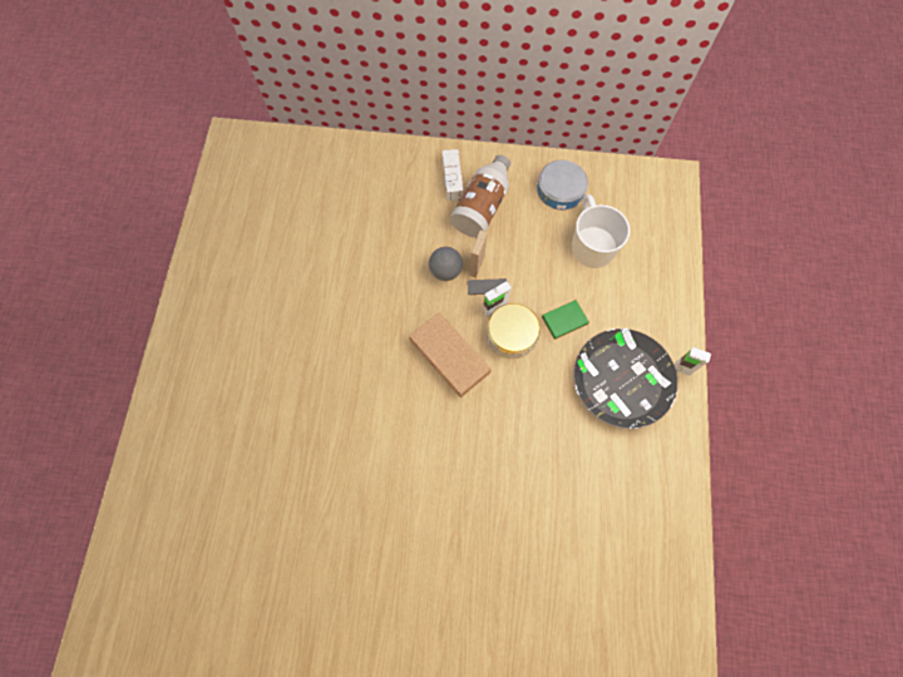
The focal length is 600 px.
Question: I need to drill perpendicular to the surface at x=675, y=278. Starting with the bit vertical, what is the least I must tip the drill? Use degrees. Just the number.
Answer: 0

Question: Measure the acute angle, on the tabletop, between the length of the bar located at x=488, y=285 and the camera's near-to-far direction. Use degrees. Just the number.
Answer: 86

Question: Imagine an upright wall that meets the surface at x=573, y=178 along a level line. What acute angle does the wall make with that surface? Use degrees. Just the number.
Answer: 90

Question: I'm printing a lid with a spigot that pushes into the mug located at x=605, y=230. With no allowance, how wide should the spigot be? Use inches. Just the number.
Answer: 3

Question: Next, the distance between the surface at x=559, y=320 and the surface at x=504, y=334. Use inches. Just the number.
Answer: 4

